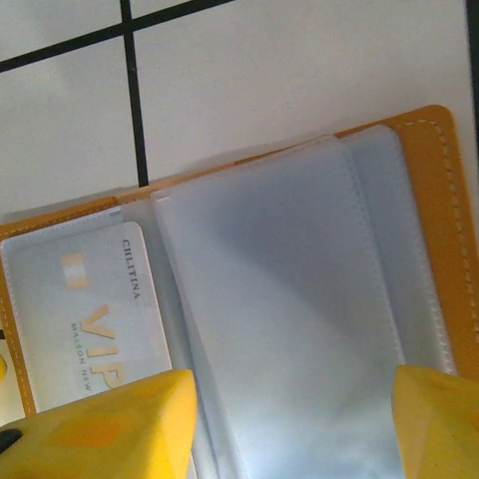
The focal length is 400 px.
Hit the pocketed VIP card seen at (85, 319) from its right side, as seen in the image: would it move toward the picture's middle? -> No.
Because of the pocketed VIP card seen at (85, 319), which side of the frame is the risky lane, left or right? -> Left.
